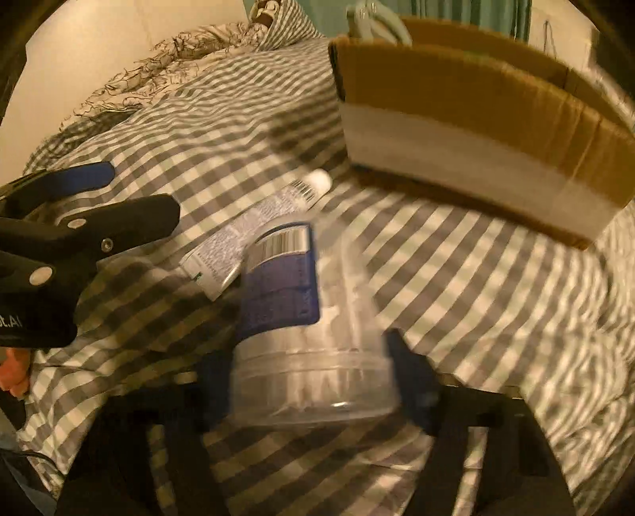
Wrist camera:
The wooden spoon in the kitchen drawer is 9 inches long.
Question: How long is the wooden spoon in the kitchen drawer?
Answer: 9 inches

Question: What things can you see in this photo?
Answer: A clear plastic container, a white tube, an open cardboard box and black gripper parts, with checked fabric underneath.

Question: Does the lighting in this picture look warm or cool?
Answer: Warm and yellowish

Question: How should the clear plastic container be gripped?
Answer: Hold it gently by its sides so the thin plastic doesn't get crushed.

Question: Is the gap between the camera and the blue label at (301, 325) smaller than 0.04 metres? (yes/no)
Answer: no

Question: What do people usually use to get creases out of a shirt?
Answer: An iron

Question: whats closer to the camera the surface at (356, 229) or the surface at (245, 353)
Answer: the surface at (245, 353)

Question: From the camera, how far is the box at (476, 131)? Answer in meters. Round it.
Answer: 0.09 metres

